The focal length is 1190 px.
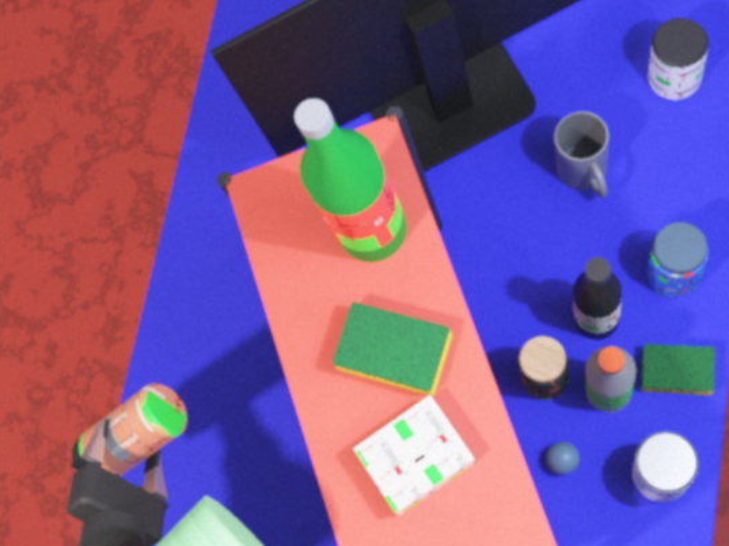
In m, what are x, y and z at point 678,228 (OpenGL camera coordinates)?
(0.396, 0.056, -1.502)

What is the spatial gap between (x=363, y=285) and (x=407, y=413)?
15.6cm

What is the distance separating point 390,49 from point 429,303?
0.423 meters

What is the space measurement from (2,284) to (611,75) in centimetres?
164.2

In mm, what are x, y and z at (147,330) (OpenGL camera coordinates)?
(-314, -83, -1722)

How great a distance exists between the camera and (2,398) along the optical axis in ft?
8.855

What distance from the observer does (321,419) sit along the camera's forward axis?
124.1cm

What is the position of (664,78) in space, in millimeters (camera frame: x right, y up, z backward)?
(410, 266, -1623)

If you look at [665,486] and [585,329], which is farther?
[585,329]

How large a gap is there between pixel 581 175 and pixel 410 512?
611 mm

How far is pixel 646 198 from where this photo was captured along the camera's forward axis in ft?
5.399

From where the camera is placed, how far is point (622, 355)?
4.603 feet

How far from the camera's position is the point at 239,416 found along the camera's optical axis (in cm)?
166.0

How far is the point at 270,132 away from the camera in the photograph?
62.21 inches

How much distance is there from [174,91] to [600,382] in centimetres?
169.1

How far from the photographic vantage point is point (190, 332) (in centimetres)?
170.9

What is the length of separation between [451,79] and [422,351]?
534mm

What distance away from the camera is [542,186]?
167.8cm

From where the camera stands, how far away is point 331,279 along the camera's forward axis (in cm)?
128.3

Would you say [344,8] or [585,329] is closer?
[344,8]
